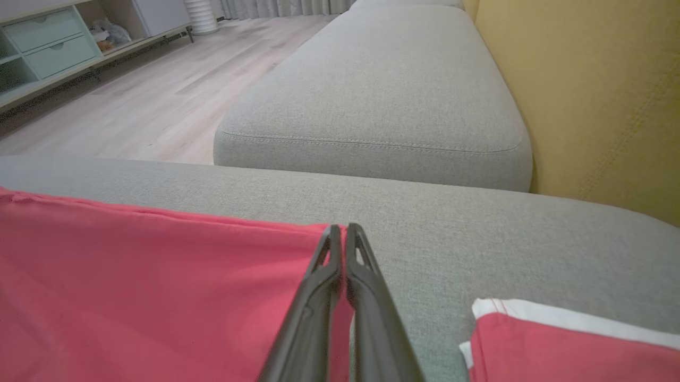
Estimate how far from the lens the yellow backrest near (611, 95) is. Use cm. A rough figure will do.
approximately 28 cm

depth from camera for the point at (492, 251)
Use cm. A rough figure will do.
approximately 20 cm

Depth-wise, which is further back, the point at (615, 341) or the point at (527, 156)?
the point at (527, 156)

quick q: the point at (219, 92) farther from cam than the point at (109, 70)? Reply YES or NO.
NO

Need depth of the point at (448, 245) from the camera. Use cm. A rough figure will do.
approximately 20 cm

